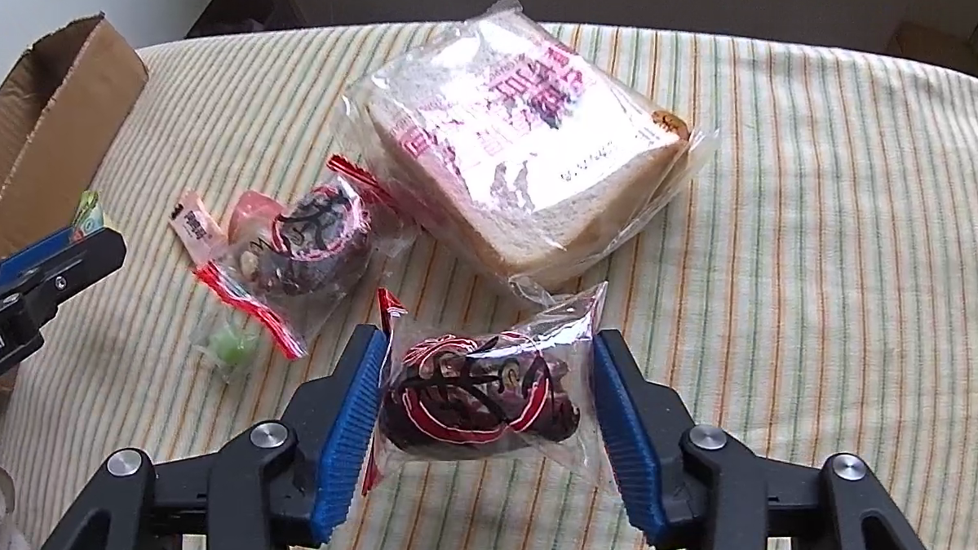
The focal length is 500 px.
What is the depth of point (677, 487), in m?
0.065
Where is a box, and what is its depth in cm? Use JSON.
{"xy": [59, 132], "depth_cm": 22.1}
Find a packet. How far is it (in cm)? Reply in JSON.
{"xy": [503, 139], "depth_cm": 15.6}
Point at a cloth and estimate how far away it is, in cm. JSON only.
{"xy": [866, 280], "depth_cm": 14.6}
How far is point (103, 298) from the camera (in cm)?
21.0
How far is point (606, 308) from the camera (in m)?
0.165
